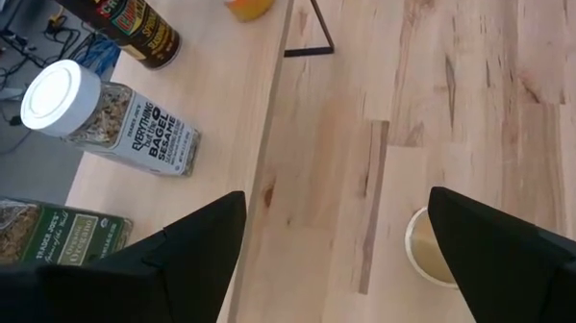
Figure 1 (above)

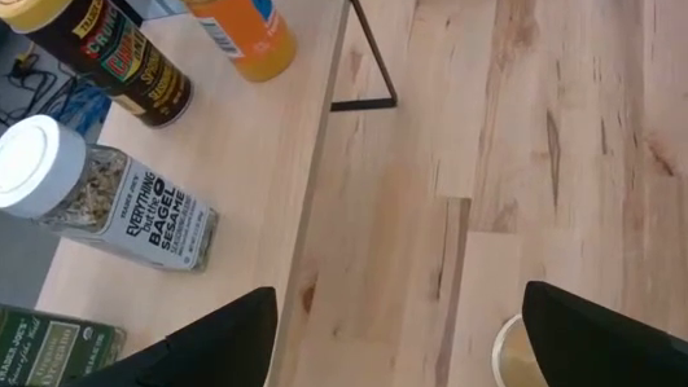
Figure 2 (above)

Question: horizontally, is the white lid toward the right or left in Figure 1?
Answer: left

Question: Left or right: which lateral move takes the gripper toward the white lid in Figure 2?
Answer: left

